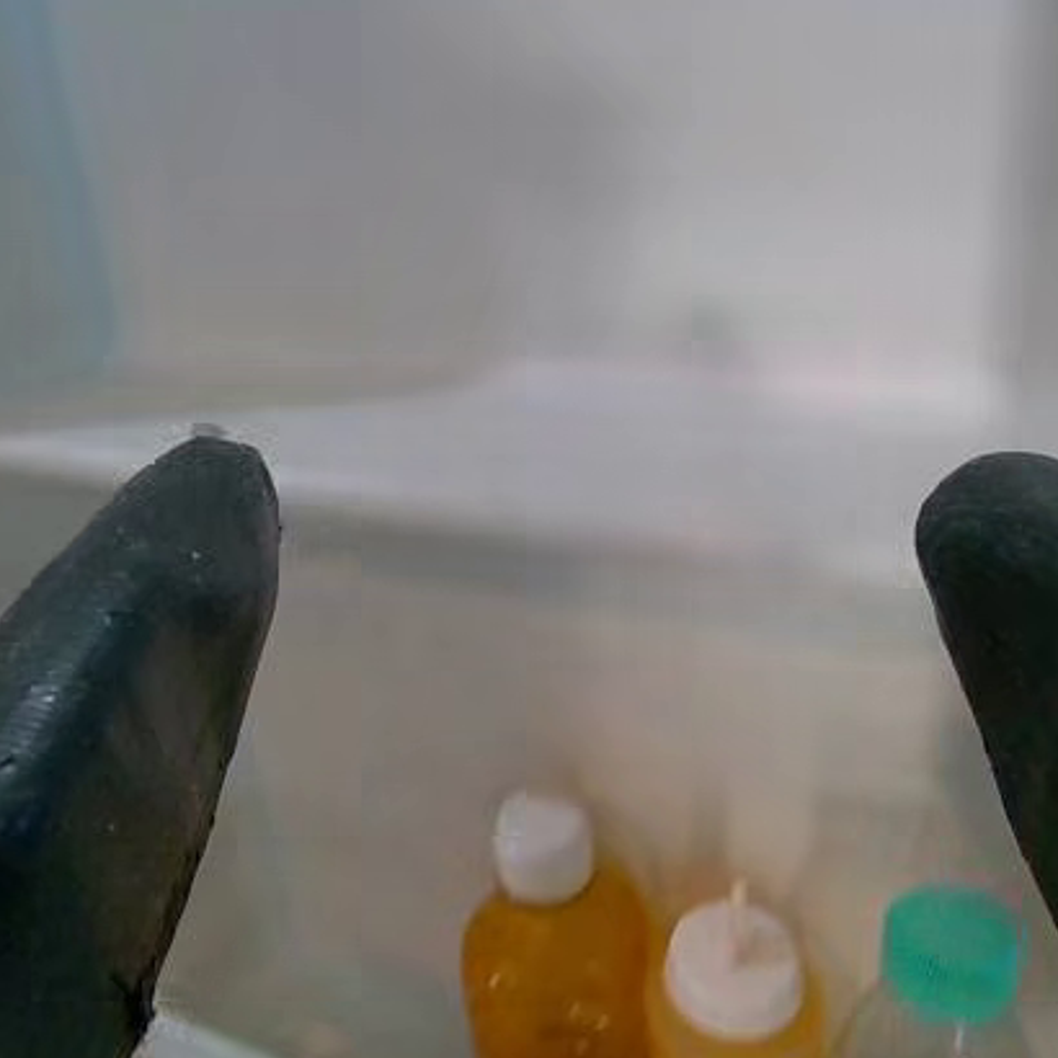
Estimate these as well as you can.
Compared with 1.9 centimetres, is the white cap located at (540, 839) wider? Yes.
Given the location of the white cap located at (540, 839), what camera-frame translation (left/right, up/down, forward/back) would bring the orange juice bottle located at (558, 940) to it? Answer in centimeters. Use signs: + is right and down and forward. (-0.5, -3.0, 0.1)
